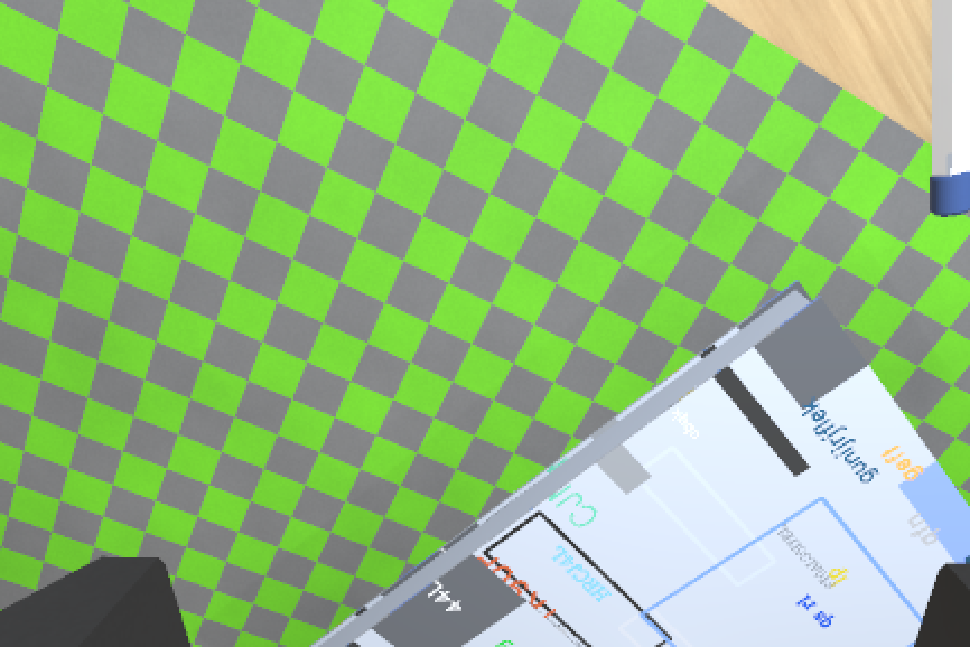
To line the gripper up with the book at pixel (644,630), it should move 2.9cm right and 9.8cm down.
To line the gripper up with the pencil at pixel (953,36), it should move 8.8cm right and 6.4cm up.
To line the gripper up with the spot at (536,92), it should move 0.4cm left and 5.2cm up.
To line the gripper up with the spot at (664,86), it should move 2.6cm right and 5.4cm up.
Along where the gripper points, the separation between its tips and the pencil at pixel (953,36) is 10.9cm.
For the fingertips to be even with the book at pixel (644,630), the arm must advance 9.6cm.
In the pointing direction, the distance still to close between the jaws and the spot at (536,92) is 11.5cm.
